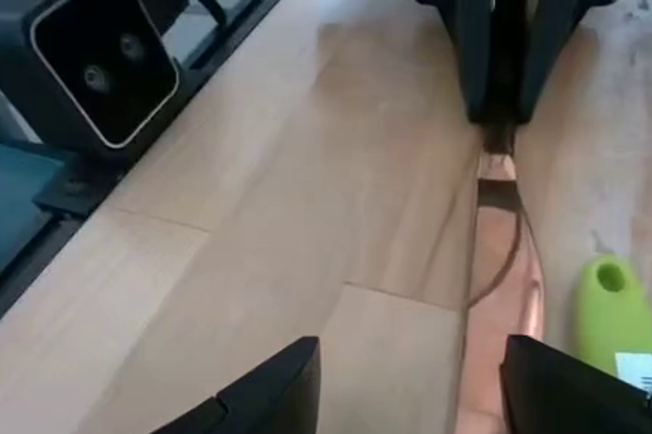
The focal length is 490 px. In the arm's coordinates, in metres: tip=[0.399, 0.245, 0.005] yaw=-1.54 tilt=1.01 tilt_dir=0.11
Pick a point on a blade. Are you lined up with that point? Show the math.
Blade: pixel (492, 359)
Going straight down, the gripper lands at: (415, 374)
Error right in the picture ≈ 0.019 m
Error up in the picture ≈ 0.002 m
Picture right, in the arm's axes = (cos(yaw), sin(yaw)) = (cos(-1.54), sin(-1.54)) = (0.031, -1.000)
Picture up, in the arm's axes = (-sin(yaw), cos(yaw)) = (1.000, 0.031)
Move = error right × picture right + error up × picture up = 0.019 × (0.031, -1.000) + 0.002 × (1.000, 0.031) = (0.003, -0.019) m
Goal = tip + move = (0.399, 0.245) + (0.003, -0.019) = (0.402, 0.226) m
Distance to move = √(0.003² + (-0.019)²) = 0.019 m
Lined up (within 0.02 m)? 0.019 < 0.02, so yes
